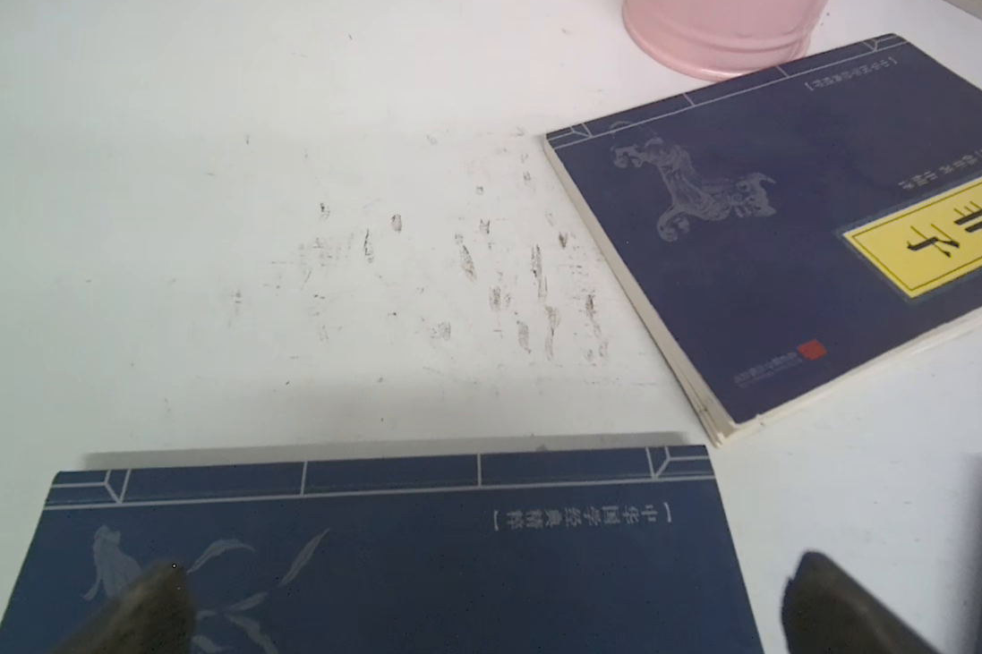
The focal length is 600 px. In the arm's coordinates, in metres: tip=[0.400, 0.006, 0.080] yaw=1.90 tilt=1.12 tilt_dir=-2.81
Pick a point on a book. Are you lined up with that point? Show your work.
Book: pixel (431, 645)
Going straight down, the gripper lands at: (497, 640)
Gap right in the picture: about -0.016 m
Gap up in the picture: about -0.001 m
Picture right, in the arm's axes = (cos(yaw), sin(yaw)) = (cos(1.90), sin(1.90)) = (-0.323, 0.946)
Picture up, in the arm's axes = (-sin(yaw), cos(yaw)) = (-0.946, -0.323)
Move = gap right * picture right + gap up * picture up = -0.016 * (-0.323, 0.946) + (-0.001) * (-0.946, -0.323) = (0.006, -0.015) m
Target = tip + move = (0.400, 0.006) + (0.006, -0.015) = (0.406, -0.009) m
Length of the move = sqrt(0.006^2 + (-0.015)^2) = 0.016 m
Lined up (within 0.02 m)? 0.016 < 0.02, so yes
